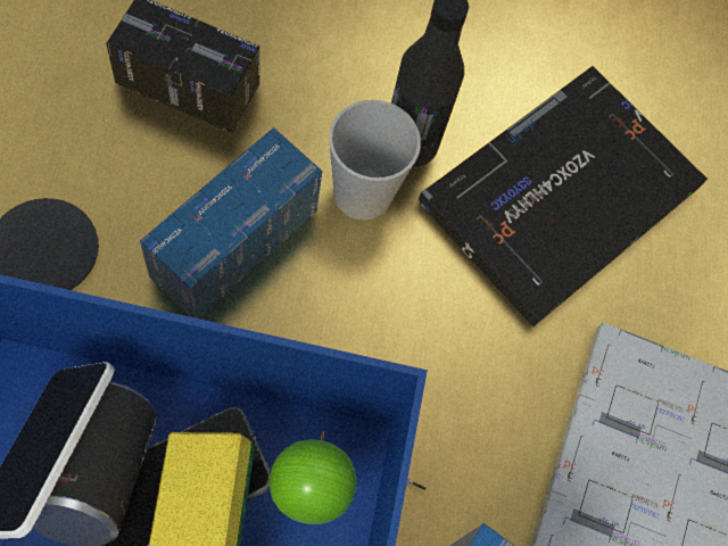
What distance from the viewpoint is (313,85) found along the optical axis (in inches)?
41.76

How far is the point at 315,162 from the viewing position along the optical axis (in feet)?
3.370

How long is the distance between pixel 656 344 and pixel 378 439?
28.8 centimetres

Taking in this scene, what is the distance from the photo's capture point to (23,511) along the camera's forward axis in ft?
2.295

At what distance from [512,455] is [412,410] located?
0.208m

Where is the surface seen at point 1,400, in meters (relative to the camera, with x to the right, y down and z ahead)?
(-0.326, 0.115, 0.901)

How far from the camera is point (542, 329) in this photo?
3.228ft

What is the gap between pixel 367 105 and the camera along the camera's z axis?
3.062ft

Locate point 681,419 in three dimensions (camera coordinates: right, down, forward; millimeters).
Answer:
(301, 138, 945)

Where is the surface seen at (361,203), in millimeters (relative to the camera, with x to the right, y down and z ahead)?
(-3, -67, 961)

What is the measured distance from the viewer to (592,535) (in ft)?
2.938

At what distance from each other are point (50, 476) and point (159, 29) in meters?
0.470

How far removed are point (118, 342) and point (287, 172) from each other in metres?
0.216

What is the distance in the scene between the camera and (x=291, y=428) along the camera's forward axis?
3.015ft

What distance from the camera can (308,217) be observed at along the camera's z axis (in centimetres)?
100.0

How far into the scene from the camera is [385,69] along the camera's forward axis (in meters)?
1.077

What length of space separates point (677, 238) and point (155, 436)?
0.561 m
